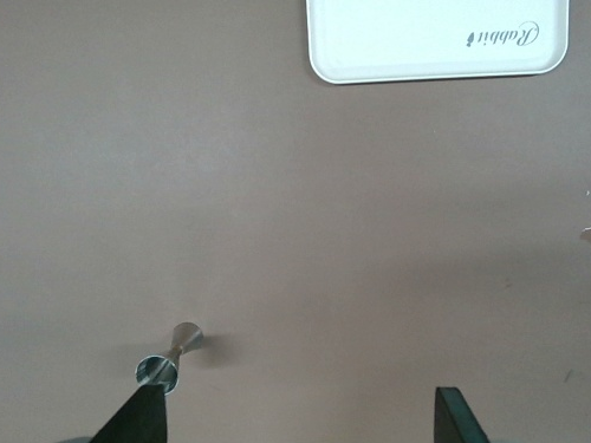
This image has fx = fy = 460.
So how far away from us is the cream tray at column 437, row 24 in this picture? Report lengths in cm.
54.4 centimetres
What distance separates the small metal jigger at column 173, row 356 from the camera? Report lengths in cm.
54.7 centimetres
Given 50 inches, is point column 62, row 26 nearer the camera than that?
yep
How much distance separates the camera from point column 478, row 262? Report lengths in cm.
57.6 centimetres
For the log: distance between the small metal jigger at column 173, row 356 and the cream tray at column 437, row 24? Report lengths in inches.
19.9 inches
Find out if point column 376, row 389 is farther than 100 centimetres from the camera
nope
